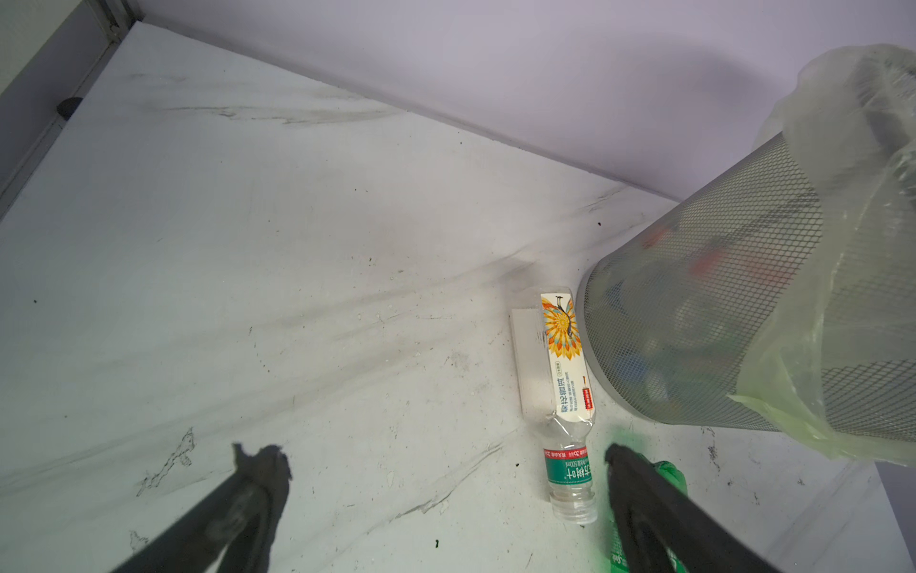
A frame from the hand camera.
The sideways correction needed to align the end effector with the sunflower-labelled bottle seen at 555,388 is 0.097 metres to the right.
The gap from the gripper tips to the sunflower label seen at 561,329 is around 0.250 metres.
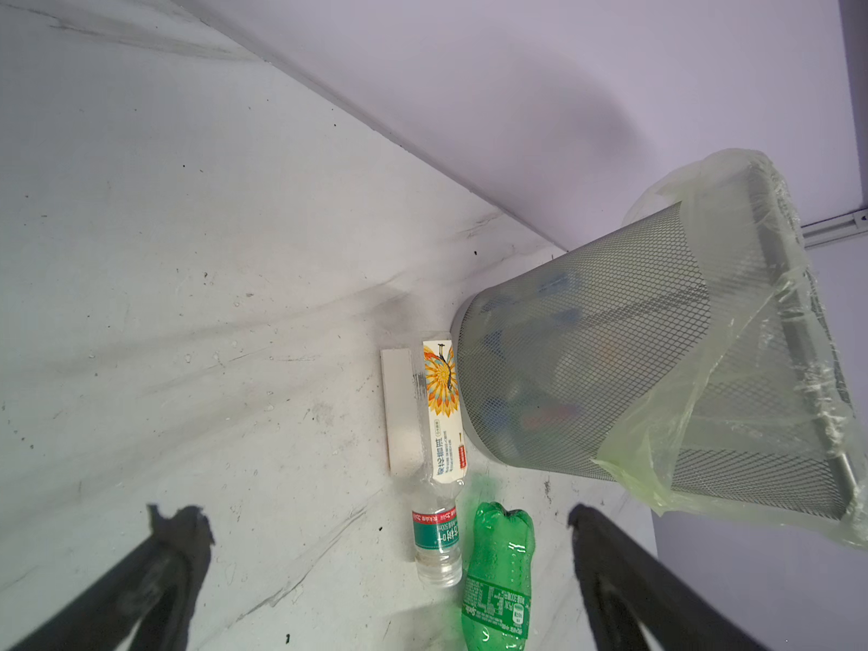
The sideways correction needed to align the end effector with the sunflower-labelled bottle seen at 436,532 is 0.036 metres to the right.
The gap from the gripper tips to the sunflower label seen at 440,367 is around 0.240 metres.
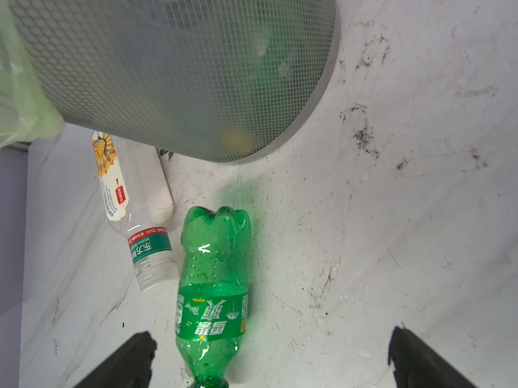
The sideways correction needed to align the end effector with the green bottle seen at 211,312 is 0.046 metres to the left.
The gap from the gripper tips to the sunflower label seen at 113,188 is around 0.261 metres.
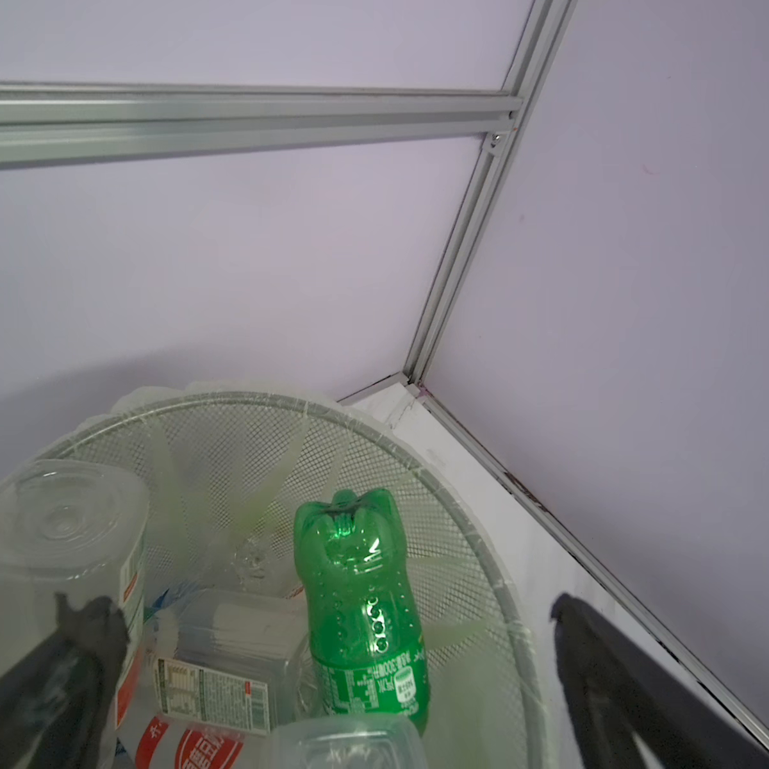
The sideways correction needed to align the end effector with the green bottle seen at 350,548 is 0.003 metres to the right.
